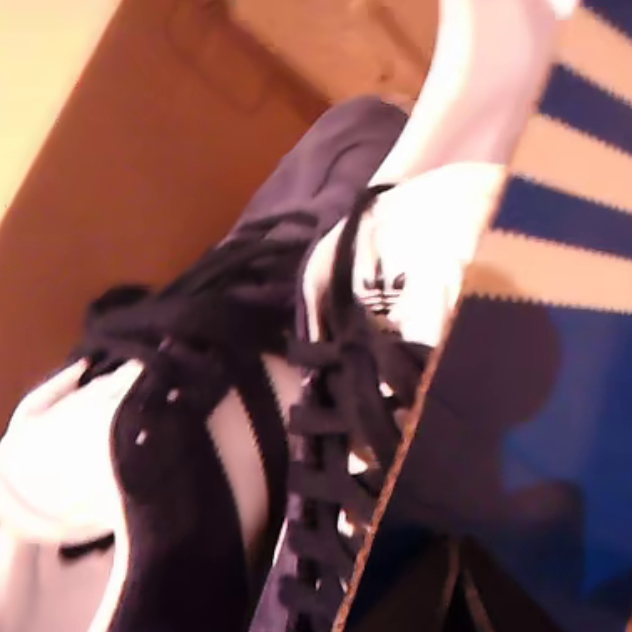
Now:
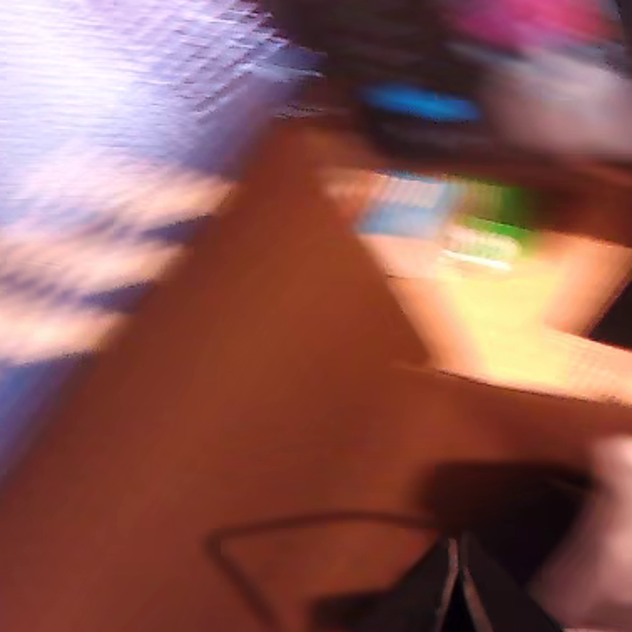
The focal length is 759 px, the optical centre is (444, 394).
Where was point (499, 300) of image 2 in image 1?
out of view
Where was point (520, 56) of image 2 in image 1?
out of view
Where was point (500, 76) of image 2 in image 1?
out of view
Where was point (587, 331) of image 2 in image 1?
out of view
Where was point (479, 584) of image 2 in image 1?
on the gripper
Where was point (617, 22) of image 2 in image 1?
out of view
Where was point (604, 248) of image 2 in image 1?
out of view
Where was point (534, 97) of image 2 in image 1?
out of view
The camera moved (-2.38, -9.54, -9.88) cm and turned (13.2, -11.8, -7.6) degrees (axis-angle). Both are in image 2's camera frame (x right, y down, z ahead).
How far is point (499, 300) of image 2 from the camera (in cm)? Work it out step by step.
In image 1: out of view, so can't triangulate
Depth by eye: about 65.0 cm
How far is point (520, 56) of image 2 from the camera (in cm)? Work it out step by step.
In image 1: out of view, so can't triangulate
Depth by eye: about 41.7 cm
